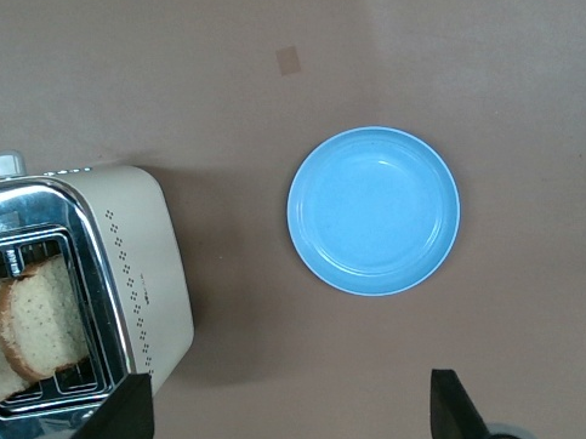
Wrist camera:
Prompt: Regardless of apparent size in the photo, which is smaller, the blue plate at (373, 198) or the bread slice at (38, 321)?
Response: The bread slice

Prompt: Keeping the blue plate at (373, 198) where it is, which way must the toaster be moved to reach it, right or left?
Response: Right

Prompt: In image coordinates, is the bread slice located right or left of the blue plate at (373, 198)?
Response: Left

